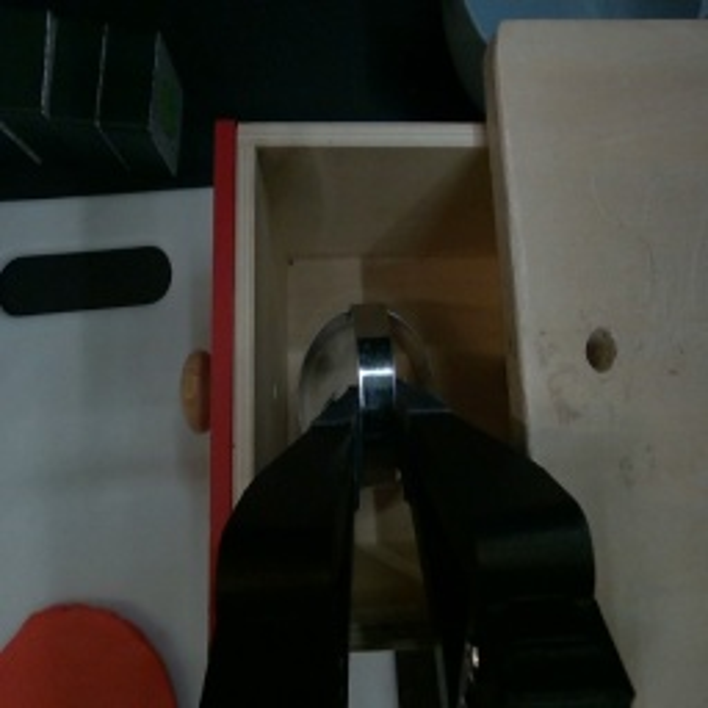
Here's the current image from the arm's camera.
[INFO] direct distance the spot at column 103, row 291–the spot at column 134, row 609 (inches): 5.1
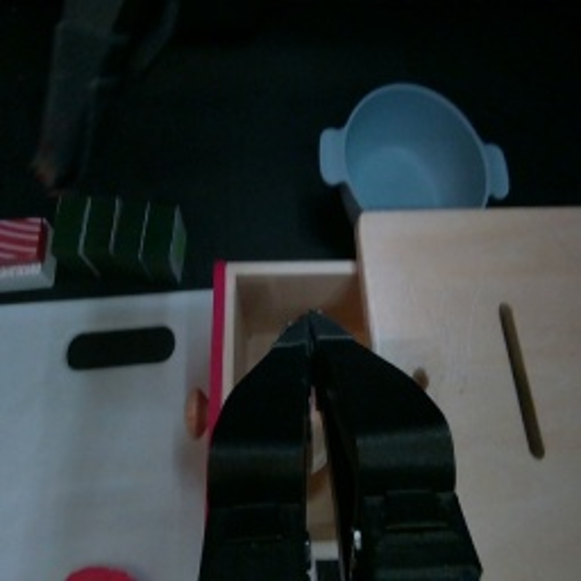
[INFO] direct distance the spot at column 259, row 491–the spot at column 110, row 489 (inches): 9.9
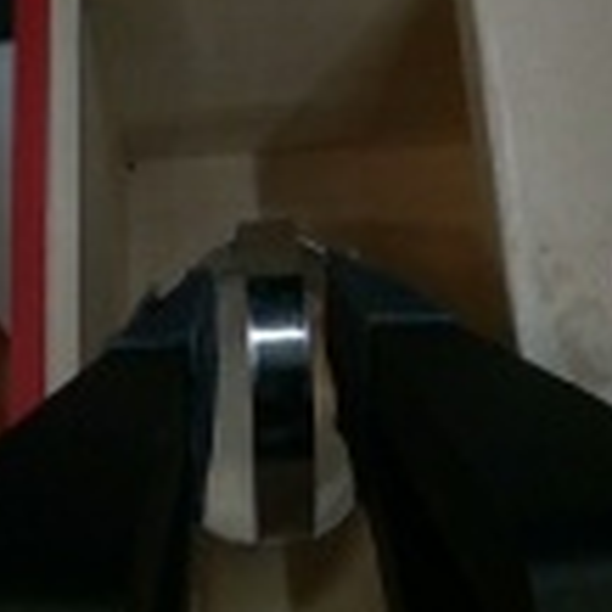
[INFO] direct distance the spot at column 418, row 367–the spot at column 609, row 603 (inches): 1.3
